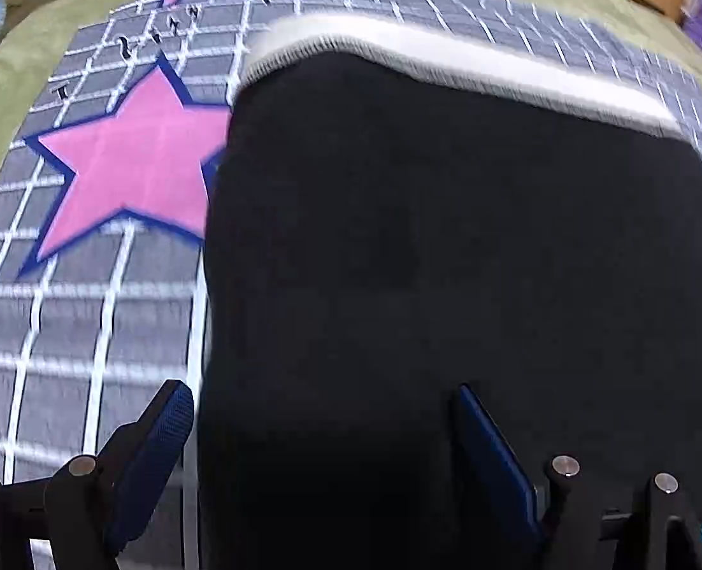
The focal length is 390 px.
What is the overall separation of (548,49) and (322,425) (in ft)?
1.31

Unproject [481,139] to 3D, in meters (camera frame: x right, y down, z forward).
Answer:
(0.054, -0.058, 0.146)

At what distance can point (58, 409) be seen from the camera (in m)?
0.12

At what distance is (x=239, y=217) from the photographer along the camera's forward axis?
12.5 centimetres

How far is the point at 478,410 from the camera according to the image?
0.303 ft

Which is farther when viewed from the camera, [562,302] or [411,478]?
[562,302]

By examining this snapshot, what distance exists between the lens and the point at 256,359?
106mm

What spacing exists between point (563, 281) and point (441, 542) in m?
0.10

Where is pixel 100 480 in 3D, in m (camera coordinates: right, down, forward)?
(-0.049, 0.039, 0.059)

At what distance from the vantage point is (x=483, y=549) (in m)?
0.09

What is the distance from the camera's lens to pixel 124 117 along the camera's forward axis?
0.675 feet

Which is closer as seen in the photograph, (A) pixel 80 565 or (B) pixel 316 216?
(A) pixel 80 565

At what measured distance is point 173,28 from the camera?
0.820ft

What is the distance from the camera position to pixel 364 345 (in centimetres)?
11.0

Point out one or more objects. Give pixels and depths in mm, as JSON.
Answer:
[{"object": "white waistband", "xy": [455, 50], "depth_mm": 158}]

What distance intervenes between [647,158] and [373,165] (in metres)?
0.16

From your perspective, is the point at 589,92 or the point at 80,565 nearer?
the point at 80,565

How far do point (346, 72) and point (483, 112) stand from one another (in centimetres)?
6.1
